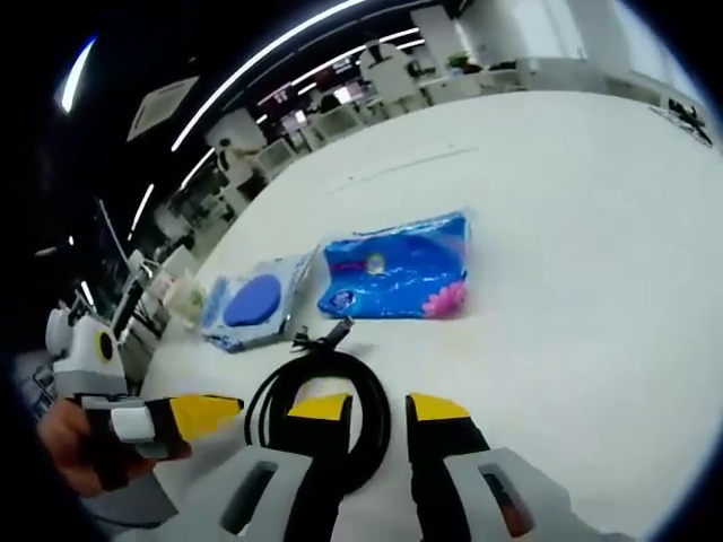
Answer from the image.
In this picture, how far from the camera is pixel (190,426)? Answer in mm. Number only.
97

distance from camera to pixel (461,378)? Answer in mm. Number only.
128

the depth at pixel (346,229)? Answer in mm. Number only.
300

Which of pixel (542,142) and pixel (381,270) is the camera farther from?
pixel (542,142)

